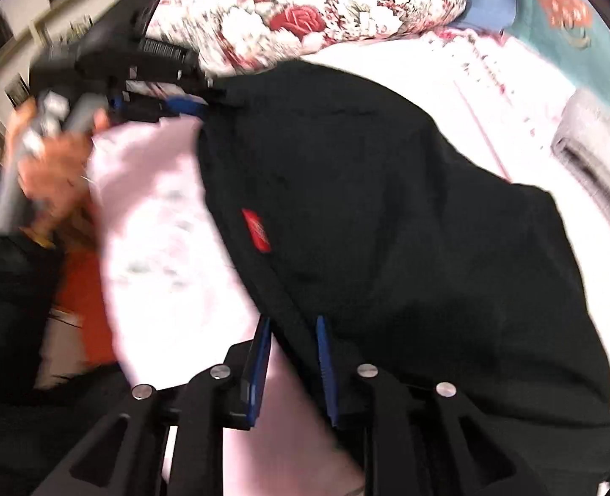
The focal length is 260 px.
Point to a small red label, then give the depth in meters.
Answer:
(256, 230), 0.154 meters

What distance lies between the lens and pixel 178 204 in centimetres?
18.6

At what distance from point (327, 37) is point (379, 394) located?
1.356ft

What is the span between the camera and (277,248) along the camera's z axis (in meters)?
0.147

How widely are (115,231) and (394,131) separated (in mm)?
242

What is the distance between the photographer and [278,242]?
148 mm

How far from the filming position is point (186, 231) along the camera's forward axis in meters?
0.172

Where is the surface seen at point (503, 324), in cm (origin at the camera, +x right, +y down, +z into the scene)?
(11.1, 4.1, 11.0)

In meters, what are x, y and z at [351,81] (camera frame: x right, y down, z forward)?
(0.045, -0.154, 0.204)

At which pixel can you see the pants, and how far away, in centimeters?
(382, 217), 14.5 centimeters

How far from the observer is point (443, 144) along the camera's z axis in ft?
0.568

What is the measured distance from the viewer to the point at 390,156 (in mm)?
167

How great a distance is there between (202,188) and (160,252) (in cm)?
5.9

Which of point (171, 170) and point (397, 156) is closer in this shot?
point (397, 156)

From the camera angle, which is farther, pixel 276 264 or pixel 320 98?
pixel 320 98

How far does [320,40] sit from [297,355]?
15.42 inches

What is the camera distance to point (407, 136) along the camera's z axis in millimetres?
175

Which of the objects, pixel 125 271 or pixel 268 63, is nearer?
pixel 125 271

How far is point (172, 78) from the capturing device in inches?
6.07
